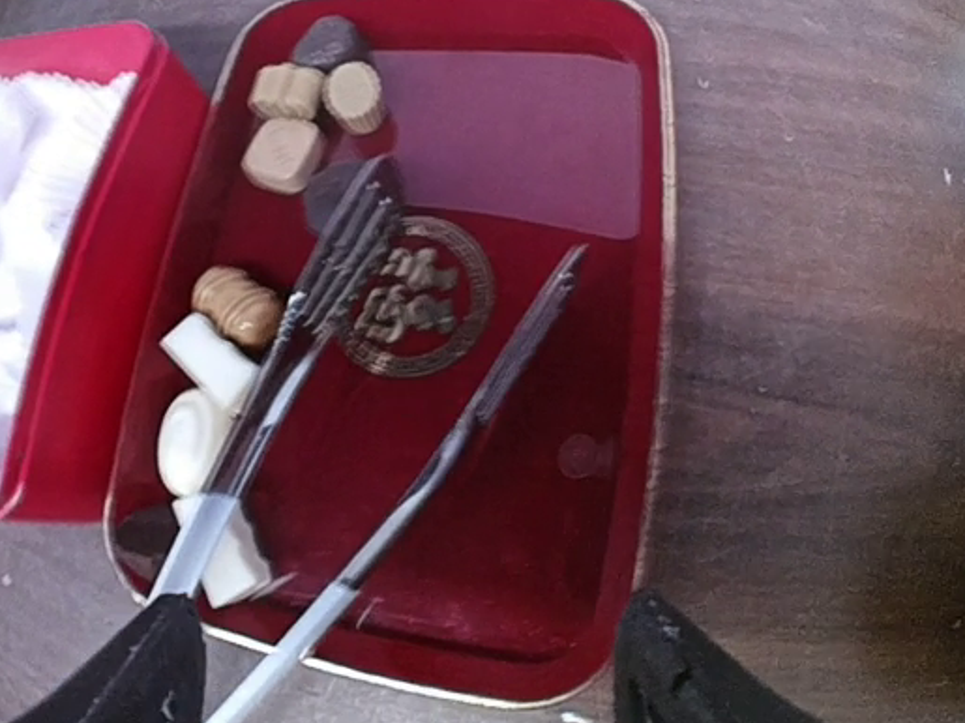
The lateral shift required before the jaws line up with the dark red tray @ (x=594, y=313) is 6.0 centimetres right.
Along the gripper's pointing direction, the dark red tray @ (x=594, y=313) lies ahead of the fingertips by 11.1 centimetres.
